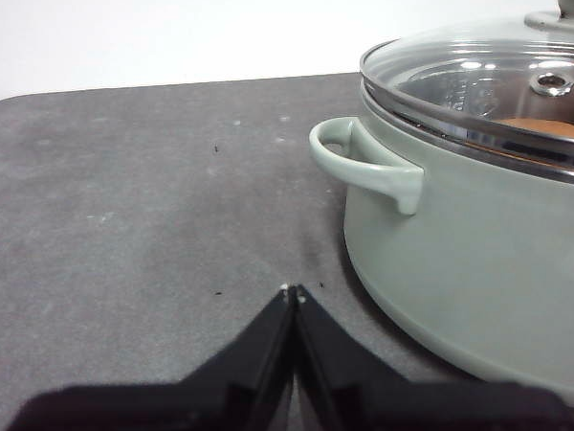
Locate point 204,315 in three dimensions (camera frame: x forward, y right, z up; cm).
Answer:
(28.5, -5.4, -6.5)

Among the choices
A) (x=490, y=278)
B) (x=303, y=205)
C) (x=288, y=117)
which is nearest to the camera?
(x=490, y=278)

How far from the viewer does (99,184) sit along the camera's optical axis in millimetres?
442

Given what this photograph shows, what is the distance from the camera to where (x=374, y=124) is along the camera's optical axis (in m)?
0.225

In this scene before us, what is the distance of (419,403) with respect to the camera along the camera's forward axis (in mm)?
53

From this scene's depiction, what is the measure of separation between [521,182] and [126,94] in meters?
0.647

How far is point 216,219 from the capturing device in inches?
14.99

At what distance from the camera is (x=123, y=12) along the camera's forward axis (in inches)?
26.10

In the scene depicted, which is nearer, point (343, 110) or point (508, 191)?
point (508, 191)

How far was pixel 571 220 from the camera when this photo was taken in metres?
0.161

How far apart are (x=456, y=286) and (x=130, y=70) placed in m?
0.659

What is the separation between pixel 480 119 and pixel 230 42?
616 millimetres

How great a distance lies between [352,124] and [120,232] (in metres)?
0.226

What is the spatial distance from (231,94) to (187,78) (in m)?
0.105

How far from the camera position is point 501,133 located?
165 mm

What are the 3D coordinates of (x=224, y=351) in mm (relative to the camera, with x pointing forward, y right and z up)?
(90, -13, -28)

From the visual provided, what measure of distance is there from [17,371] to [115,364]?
56mm

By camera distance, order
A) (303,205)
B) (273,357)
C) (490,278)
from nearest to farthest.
(273,357)
(490,278)
(303,205)

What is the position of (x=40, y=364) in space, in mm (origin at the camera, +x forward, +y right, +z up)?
(258, -144, -87)

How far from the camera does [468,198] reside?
18.3 centimetres

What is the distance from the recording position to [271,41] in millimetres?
719

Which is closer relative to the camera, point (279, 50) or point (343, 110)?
point (343, 110)

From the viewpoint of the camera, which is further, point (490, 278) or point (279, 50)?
point (279, 50)
